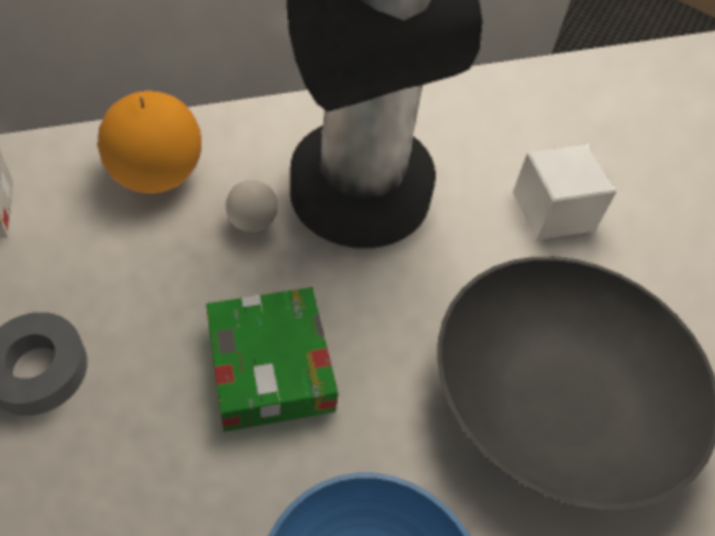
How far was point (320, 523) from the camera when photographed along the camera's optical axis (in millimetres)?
430

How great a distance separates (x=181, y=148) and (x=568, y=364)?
0.31 meters

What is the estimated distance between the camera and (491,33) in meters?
1.06

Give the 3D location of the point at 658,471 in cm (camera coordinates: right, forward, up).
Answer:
(17.5, 45.8, -11.8)

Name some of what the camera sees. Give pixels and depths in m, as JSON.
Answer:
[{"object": "bowl", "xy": [579, 382], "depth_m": 0.508}, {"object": "ball", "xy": [251, 205], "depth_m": 0.531}]

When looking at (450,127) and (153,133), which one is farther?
(450,127)

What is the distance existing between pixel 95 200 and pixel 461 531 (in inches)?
14.18

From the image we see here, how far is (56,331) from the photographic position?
478mm

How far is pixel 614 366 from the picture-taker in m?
0.52

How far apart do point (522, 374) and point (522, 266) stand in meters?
0.07

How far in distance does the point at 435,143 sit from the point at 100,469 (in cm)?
36.8

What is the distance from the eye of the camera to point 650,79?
69.8 cm

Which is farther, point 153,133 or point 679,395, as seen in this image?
point 153,133

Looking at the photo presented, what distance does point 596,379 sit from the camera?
1.673 feet

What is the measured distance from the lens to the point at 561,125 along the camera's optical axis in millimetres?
654

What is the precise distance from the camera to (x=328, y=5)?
0.40m

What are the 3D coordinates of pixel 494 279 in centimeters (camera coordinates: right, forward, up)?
(9.2, 51.0, -0.7)

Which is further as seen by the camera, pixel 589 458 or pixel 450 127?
pixel 450 127
